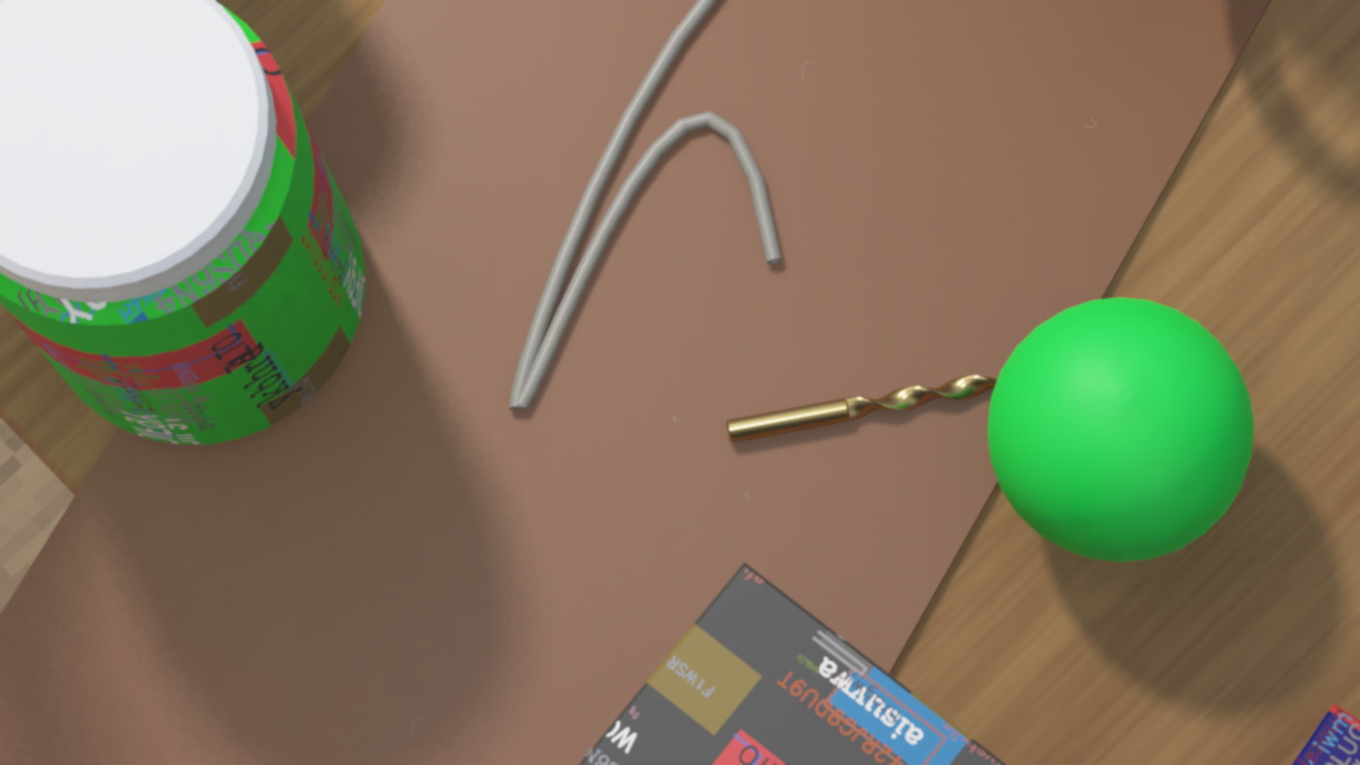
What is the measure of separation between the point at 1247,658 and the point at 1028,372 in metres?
0.10

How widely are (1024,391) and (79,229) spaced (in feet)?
0.77

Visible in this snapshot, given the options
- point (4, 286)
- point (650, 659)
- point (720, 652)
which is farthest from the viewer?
point (650, 659)

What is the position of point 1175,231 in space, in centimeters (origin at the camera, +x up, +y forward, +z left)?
(4.0, 98.7, -13.2)

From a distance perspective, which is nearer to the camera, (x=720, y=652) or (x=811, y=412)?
(x=720, y=652)

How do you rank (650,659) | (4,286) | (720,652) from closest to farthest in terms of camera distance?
(720,652)
(4,286)
(650,659)

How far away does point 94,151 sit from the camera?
868 millimetres

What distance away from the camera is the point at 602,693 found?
961 millimetres

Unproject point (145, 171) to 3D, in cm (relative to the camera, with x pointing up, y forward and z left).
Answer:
(4.9, 86.6, 12.5)

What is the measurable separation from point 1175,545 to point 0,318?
0.32 m

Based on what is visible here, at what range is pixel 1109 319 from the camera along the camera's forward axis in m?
0.92

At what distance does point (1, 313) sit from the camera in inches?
39.54

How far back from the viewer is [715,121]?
3.272 feet

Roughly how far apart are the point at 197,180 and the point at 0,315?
0.524 feet

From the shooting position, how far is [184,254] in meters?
0.86

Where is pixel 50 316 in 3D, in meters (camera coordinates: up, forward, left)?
(0.016, 0.879, 0.149)

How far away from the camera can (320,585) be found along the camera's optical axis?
97.4 centimetres

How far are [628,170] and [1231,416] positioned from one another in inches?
7.28

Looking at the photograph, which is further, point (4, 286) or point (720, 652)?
point (4, 286)

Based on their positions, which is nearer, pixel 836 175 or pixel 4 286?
pixel 4 286

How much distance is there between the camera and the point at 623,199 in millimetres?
993

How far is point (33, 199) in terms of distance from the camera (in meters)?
0.87

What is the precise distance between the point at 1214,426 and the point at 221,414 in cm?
25.4
